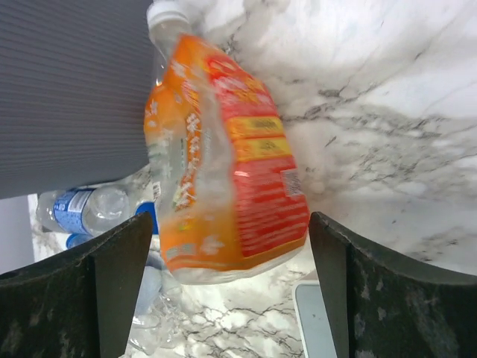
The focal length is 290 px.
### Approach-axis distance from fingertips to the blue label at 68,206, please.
About 105 mm

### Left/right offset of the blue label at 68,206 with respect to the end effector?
Left by 184 mm

